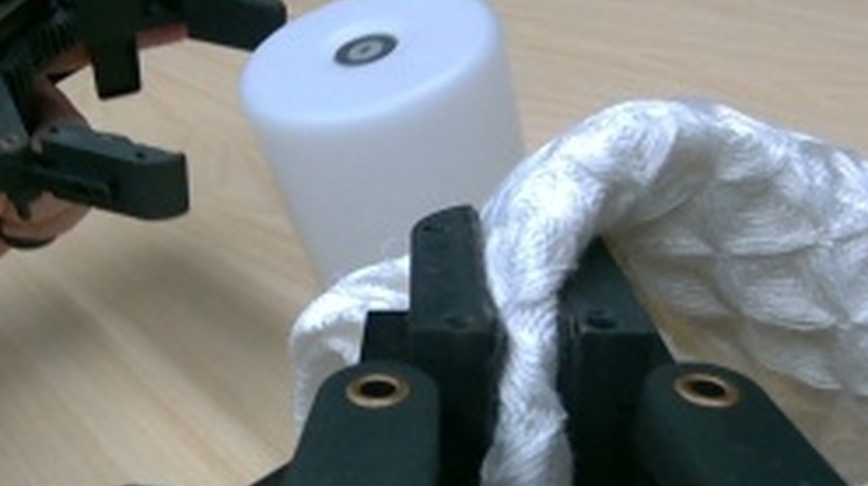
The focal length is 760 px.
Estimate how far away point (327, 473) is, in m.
0.060
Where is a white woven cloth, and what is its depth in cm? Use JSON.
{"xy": [813, 277], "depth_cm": 10.0}
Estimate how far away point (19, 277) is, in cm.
38.5
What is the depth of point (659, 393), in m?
0.070
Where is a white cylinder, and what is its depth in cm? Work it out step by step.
Pixel: (376, 89)
Endpoints: (273, 168), (505, 70)
Size in pixels = √((505 - 273)² + (168 - 70)²) = 252 px
Real size ≈ 7.3 cm
Distance = focal length · real size / size in pixels = 760 · 7.3 / 252 = 22.0 cm
